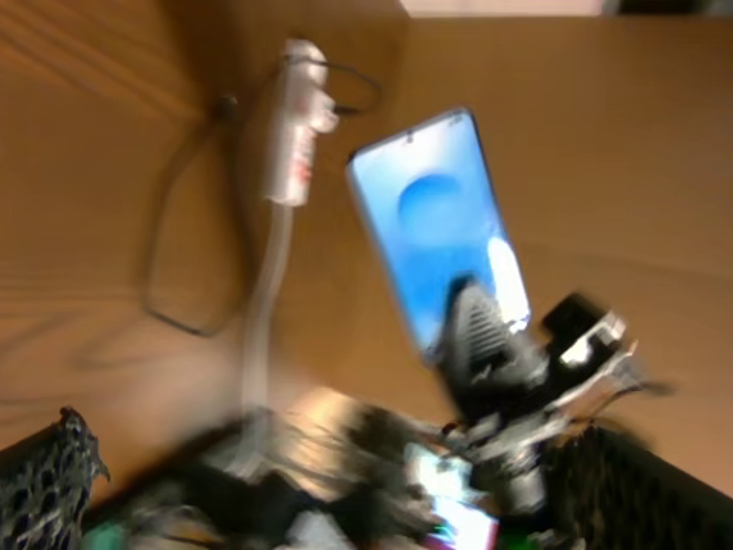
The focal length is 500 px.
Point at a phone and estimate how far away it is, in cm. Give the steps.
Pixel: (419, 173)
Edges: (381, 252), (499, 215)
Size in the image = sqrt((499 - 381)^2 + (252 - 215)^2) = 124 px
Real size: about 7.8 cm
Depth = focal length * real size / size in the image = 500 * 7.8 / 124 = 31.5 cm
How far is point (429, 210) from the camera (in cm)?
29.6
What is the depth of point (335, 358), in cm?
100.5
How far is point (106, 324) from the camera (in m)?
0.452
